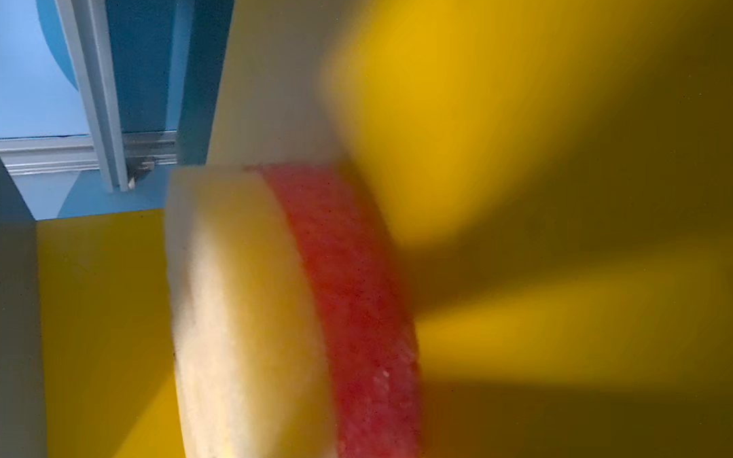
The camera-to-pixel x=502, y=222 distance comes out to 78 mm.
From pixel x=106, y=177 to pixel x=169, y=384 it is 335 mm.
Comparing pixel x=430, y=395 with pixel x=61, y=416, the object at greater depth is pixel x=61, y=416.
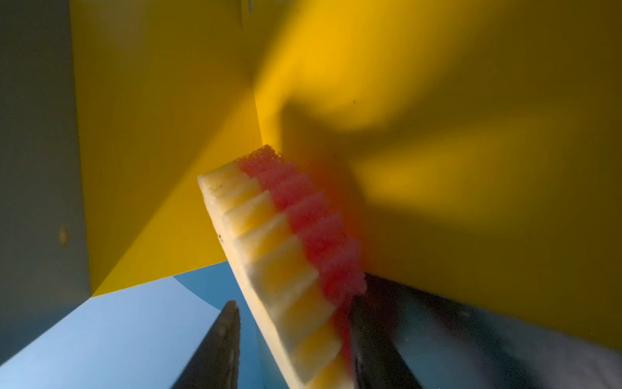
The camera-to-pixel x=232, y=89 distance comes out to 188 mm.
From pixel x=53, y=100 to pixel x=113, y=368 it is 473 mm.
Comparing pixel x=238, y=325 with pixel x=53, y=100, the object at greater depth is pixel x=53, y=100.
